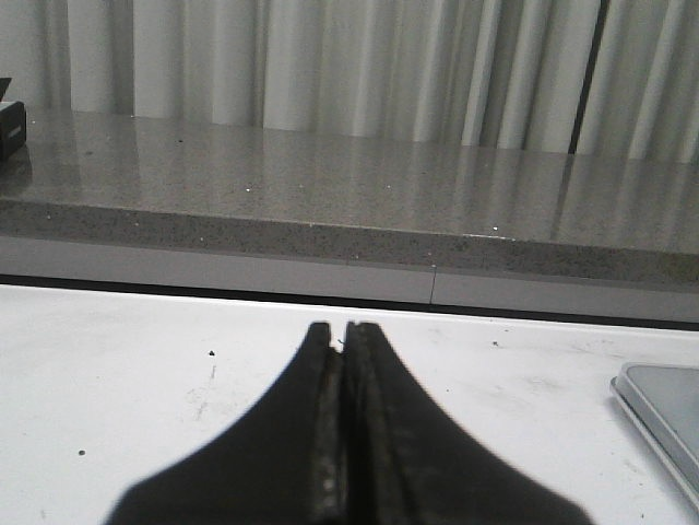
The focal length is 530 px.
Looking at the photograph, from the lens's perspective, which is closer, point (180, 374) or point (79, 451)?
point (79, 451)

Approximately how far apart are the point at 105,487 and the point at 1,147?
0.525 m

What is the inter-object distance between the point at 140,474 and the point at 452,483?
1.138ft

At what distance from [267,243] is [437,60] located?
2.296ft

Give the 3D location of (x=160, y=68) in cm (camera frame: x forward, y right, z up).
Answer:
(107.5, -37.9, 33.8)

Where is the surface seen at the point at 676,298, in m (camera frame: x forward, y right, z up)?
(0.607, 0.367, -0.067)

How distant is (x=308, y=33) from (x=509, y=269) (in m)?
0.718

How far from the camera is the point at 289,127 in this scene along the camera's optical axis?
1.136 meters

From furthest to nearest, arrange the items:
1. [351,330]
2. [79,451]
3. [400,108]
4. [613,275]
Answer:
[400,108] → [613,275] → [79,451] → [351,330]

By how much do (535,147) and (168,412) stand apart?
1020 millimetres

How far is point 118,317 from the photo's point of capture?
0.538 meters

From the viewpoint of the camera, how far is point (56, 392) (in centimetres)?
42.0

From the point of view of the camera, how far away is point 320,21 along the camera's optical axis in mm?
1103

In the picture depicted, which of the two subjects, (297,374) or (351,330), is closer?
(297,374)

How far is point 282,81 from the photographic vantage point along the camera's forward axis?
3.625 feet

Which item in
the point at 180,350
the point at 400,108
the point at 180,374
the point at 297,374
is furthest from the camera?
the point at 400,108

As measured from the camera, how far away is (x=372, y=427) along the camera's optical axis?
80mm

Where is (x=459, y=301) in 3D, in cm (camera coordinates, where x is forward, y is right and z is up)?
(61.3, 12.5, -7.2)

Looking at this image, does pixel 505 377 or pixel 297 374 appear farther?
pixel 505 377

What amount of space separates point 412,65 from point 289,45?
25.9 cm

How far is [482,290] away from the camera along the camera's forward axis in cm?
60.7

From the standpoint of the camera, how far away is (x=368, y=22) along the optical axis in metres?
1.067

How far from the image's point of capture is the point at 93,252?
0.583m
